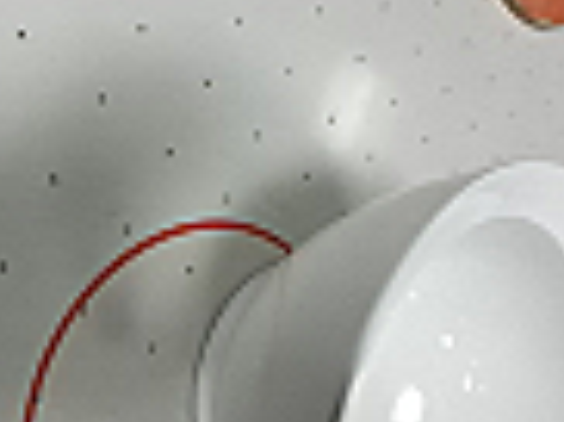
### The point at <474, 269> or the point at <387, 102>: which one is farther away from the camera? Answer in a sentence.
The point at <387, 102> is further.

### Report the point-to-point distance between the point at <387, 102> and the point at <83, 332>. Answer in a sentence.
That's roughly 14.8cm.

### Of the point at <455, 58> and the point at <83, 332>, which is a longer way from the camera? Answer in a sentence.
That would be the point at <455, 58>.

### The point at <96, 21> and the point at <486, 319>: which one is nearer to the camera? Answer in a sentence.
The point at <96, 21> is in front.

